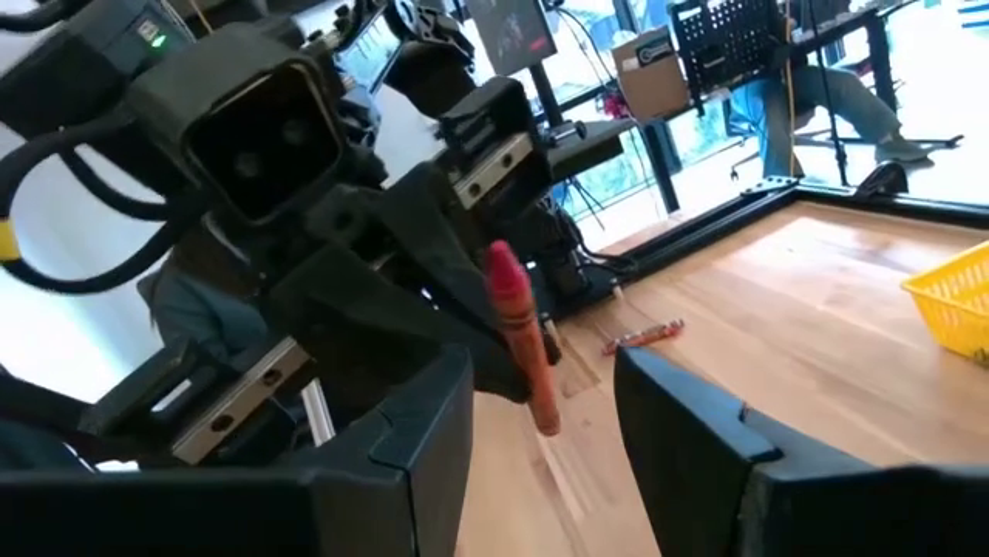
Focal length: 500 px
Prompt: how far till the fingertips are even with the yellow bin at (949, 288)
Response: Roughly 27.1 centimeters.

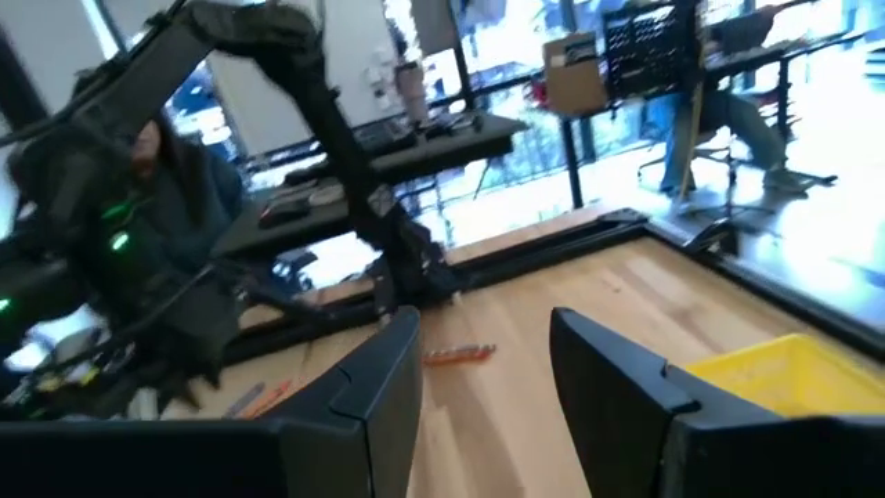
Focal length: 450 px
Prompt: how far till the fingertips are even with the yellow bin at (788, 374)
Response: Roughly 20.3 centimeters.

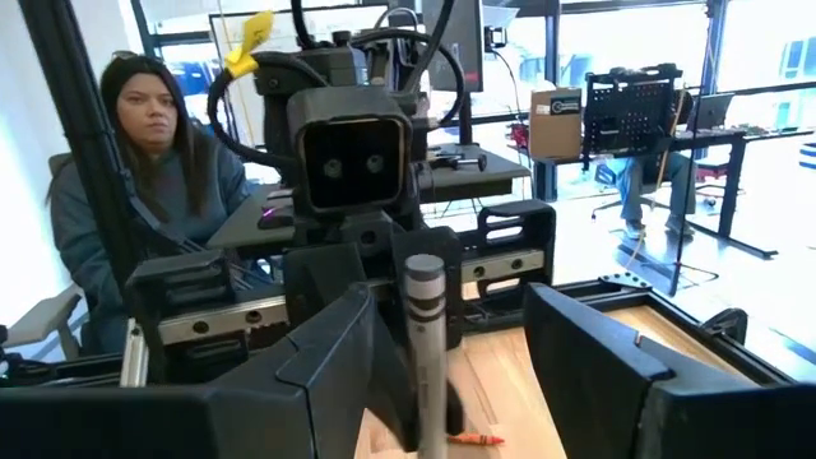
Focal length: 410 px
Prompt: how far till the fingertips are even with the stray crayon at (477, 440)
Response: Roughly 23.4 centimeters.

